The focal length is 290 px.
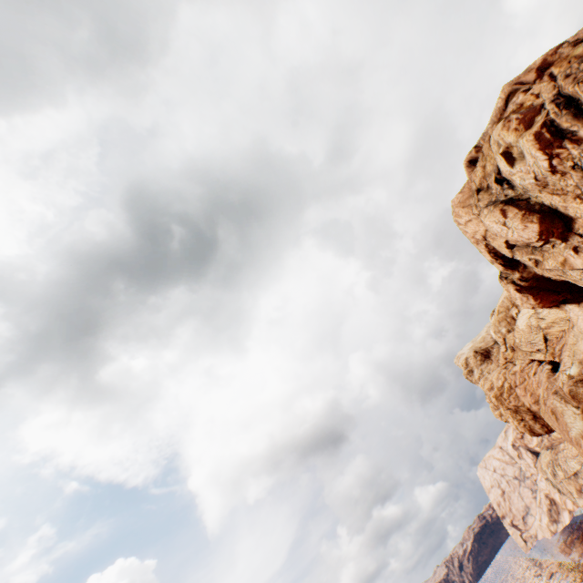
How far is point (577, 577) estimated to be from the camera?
72188 mm

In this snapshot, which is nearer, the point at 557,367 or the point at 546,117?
the point at 546,117

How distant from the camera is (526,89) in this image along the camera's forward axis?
21156mm

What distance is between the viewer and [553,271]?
18.0 meters

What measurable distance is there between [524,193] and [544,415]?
30.0 m

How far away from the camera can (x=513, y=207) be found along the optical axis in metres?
16.6

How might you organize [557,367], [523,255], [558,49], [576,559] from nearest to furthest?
[523,255], [558,49], [557,367], [576,559]

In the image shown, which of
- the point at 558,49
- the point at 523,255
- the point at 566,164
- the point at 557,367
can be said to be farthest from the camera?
the point at 557,367

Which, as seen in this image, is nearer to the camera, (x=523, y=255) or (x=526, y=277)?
(x=523, y=255)

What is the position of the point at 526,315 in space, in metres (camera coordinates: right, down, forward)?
(47.98, 4.94, 59.62)

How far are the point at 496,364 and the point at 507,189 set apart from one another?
64546 millimetres

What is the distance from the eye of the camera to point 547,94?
16.8 metres

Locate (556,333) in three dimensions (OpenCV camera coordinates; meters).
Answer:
(48.11, 7.70, 53.00)

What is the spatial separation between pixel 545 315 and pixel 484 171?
49590 mm

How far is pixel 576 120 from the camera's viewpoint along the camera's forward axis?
14000mm

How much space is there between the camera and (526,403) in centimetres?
5569

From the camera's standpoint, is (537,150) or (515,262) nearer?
(537,150)

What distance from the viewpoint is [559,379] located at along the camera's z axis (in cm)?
2236

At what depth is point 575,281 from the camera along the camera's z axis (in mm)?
17156

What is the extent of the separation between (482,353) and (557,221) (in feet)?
221

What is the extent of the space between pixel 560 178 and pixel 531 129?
3.21 m

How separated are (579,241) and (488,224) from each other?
4143 millimetres

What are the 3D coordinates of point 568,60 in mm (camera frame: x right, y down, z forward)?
(18526, -15423, 19469)
